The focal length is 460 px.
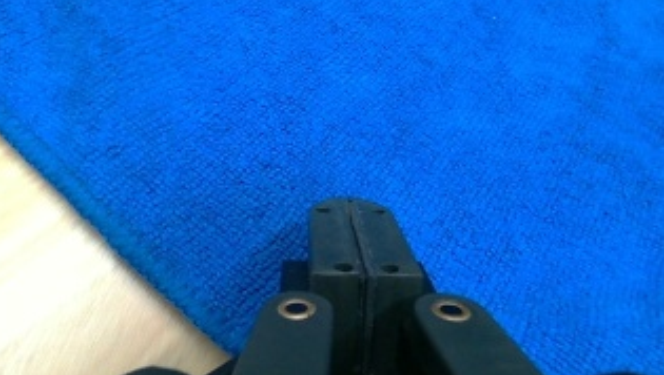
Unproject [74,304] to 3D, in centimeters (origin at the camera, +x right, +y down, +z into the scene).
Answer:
(-6.2, 2.8, 10.4)

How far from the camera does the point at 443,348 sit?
0.205 ft

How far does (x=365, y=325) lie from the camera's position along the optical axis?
77 mm

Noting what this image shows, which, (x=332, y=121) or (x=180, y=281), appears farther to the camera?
(x=332, y=121)

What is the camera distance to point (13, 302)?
0.330ft

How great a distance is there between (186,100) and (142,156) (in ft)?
0.076

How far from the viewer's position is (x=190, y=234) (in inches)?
3.83

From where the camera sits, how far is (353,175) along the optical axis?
124 millimetres

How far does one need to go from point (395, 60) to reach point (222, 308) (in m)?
0.110

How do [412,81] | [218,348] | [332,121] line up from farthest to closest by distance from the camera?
[412,81]
[332,121]
[218,348]

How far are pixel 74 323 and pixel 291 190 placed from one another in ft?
0.198

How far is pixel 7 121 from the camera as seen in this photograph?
0.331 feet

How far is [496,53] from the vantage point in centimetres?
18.0

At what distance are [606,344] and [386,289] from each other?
0.221 ft

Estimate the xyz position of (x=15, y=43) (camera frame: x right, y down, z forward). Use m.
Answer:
(-0.083, -0.038, 0.115)

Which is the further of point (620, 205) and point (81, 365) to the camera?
point (620, 205)

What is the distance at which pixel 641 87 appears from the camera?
19.4 cm

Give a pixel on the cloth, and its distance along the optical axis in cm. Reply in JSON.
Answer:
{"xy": [445, 116], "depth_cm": 15.2}
